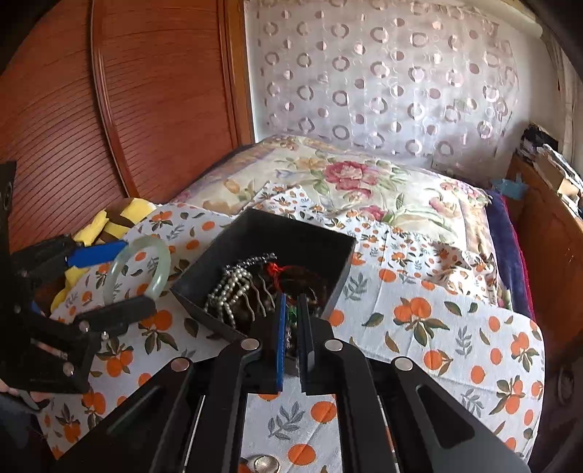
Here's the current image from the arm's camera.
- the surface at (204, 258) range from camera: 204 mm
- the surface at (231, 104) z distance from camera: 1050 mm
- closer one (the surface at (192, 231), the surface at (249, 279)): the surface at (249, 279)
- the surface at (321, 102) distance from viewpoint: 1667 mm
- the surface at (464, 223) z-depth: 712 mm
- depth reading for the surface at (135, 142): 652 mm
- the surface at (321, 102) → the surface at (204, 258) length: 1969 mm
